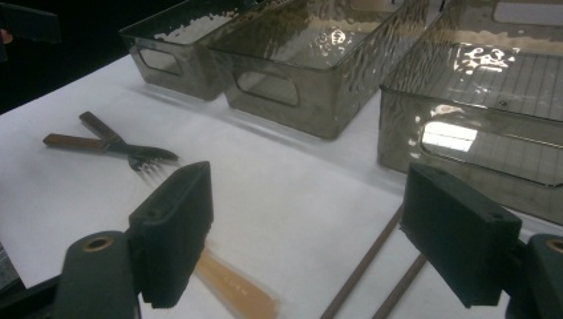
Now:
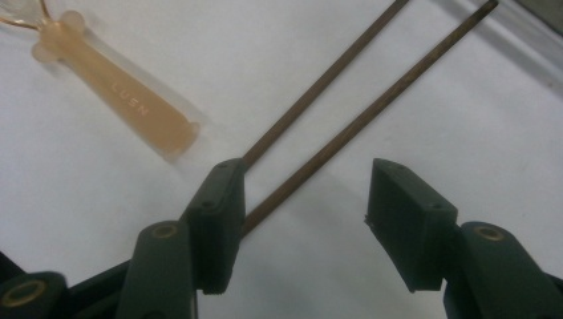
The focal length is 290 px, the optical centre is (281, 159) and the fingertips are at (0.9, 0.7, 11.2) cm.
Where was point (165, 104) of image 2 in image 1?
[257, 287]
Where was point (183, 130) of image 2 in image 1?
[269, 307]
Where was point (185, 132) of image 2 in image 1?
[270, 308]
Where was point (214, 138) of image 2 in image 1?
[290, 315]
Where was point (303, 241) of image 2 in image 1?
out of view
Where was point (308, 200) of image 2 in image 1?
out of view
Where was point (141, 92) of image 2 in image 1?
[242, 282]
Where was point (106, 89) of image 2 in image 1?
[221, 281]
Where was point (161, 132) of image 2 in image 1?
[254, 307]
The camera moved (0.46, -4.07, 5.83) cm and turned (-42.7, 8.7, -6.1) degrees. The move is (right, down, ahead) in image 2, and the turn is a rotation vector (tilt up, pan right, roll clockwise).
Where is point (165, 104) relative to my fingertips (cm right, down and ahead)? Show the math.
Match in image 1: (257, 287)
Lens distortion: small
Without the rotation = (257, 287) rotated by (42.7, -8.7, 6.1) degrees = (210, 54)
Shift in y = 54 − 104 = -50 px
Pixels from centre = 54 − 159 = -105 px
Depth = (focal length × move down − pixels from centre × move ahead) ÷ shift = (290 × (-4.07) − (-105) × 5.83) ÷ (-50) = (-1180.3 − (-612.15)) ÷ (-50) = -568.15 ÷ (-50) = 11.4 cm
Right of the camera = (x − centre x) × depth ÷ focal length = (165 − 281) × 11.4 ÷ 290 = -4.6 cm
Down from the camera = (y − centre y) × depth ÷ focal length = (104 − 159) × 11.4 ÷ 290 = -2.2 cm
Offset = (right, down, depth) − fingertips = (-4.6, -2.2, 11.4) − (0.9, 0.7, 11.2) = (-5.5, -2.9, 0.2) cm
Would the fingertips close on that exact spot? no
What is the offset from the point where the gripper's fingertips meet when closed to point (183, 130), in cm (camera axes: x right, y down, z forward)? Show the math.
Match in image 1: (269, 307)
Lens distortion: small
Without the rotation = (269, 307) rotated by (42.7, -8.7, 6.1) degrees = (222, 74)
Shift in y = 74 − 130 = -56 px
Pixels from centre = 74 − 159 = -85 px
Depth = (focal length × move down − pixels from centre × move ahead) ÷ shift = (290 × (-4.07) − (-85) × 5.83) ÷ (-56) = (-1180.3 − (-495.55)) ÷ (-56) = -684.75 ÷ (-56) = 12.2 cm
Right of the camera = (x − centre x) × depth ÷ focal length = (183 − 281) × 12.2 ÷ 290 = -4.1 cm
Down from the camera = (y − centre y) × depth ÷ focal length = (130 − 159) × 12.2 ÷ 290 = -1.2 cm
Offset = (right, down, depth) − fingertips = (-4.1, -1.2, 12.2) − (0.9, 0.7, 11.2) = (-5.0, -1.9, 1.0) cm
Would the fingertips close on that exact spot? no
